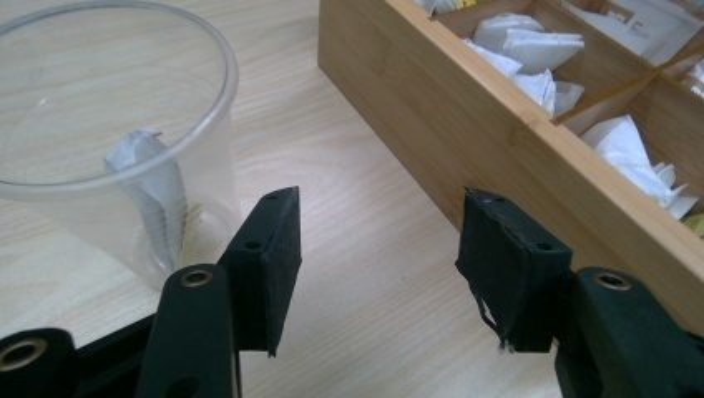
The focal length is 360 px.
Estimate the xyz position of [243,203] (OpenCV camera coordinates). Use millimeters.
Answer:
(-55, 2, 182)

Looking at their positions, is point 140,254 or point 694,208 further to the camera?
point 694,208

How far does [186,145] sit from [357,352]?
0.352 ft

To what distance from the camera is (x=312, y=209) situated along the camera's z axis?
0.605 feet

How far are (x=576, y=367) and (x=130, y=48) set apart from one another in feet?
0.49

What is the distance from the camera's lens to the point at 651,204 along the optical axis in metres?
0.11

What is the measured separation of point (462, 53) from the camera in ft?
0.47

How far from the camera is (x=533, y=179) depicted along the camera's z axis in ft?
0.43

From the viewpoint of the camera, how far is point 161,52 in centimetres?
11.8

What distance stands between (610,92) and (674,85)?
3.2cm

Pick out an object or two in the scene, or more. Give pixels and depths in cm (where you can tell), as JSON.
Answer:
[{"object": "clear plastic cup", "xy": [108, 133]}, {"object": "white tea bag", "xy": [153, 194], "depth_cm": 9.0}]

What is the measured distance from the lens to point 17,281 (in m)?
0.15

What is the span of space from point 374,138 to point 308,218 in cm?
6.7

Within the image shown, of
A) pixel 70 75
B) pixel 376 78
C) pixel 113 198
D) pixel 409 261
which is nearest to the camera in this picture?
pixel 113 198

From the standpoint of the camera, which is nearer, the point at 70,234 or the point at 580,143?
the point at 580,143

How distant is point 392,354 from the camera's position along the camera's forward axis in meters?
0.15

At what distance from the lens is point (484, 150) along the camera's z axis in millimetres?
147

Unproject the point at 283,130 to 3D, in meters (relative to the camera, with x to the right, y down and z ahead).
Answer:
(-0.041, -0.041, 0.213)
